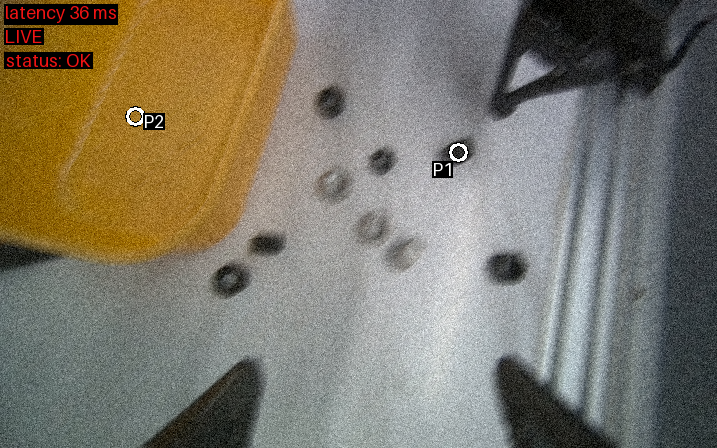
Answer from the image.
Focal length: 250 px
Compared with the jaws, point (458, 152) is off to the right.
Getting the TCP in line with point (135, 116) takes 7.5 in to the left and 2.7 in up.
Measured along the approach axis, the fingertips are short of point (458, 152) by 6.0 in.
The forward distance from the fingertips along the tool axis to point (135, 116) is 6.2 in.
